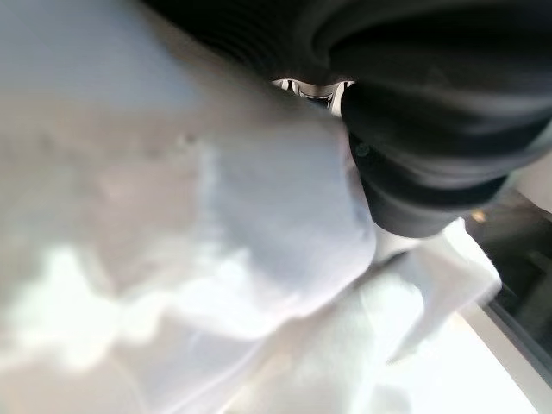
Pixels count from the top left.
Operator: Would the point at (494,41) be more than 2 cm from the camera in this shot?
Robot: yes
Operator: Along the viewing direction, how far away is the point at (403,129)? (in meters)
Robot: 0.049
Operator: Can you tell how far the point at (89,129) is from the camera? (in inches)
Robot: 2.1
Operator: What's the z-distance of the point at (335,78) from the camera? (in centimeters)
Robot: 7.5
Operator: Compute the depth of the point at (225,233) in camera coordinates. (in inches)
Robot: 2.5
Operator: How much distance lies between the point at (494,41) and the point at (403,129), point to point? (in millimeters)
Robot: 17
